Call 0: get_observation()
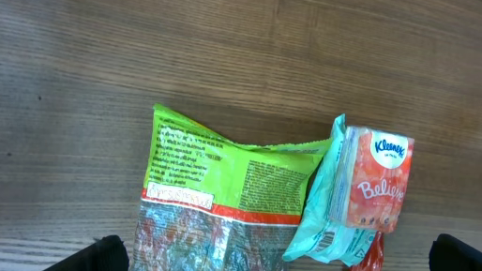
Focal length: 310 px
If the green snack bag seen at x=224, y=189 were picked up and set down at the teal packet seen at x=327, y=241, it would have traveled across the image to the right.
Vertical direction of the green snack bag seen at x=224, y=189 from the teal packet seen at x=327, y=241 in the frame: up
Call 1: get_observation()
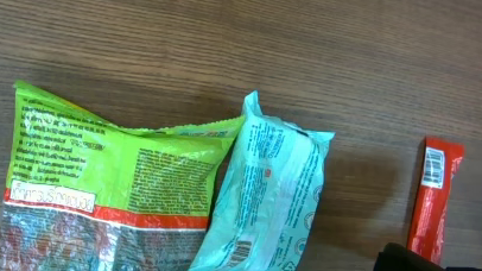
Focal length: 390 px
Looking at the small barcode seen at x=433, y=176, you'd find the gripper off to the left in this shot.
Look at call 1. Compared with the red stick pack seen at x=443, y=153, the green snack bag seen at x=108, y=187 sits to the left in the photo.
